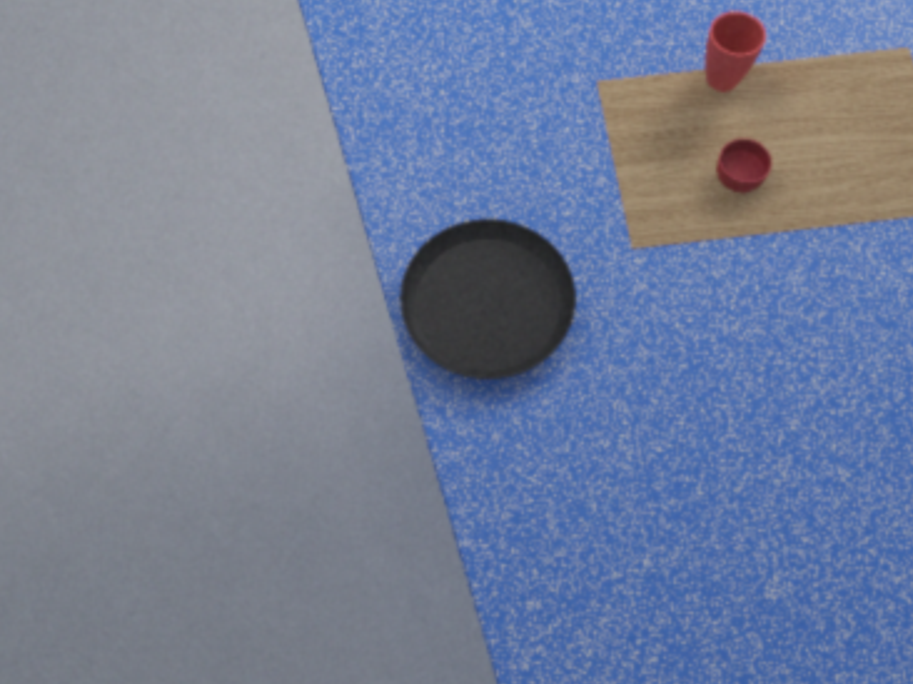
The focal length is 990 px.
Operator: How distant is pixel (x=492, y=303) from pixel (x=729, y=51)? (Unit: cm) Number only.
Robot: 39.2
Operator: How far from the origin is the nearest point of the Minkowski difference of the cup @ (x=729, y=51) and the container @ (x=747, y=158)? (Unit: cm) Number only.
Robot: 7.0
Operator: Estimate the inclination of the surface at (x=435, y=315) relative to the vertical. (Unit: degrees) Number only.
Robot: 90
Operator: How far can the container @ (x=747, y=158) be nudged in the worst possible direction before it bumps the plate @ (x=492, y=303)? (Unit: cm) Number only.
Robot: 19.3
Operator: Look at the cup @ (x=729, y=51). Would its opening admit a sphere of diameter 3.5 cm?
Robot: yes
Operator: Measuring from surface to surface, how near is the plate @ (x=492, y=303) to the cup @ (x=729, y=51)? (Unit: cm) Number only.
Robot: 26.4
